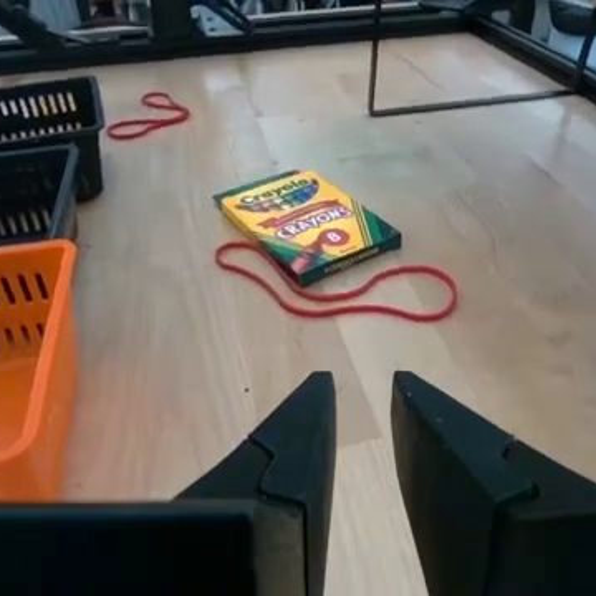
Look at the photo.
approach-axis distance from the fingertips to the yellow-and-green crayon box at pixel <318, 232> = 8.3 in
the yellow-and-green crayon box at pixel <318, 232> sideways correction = left by 0.2 in
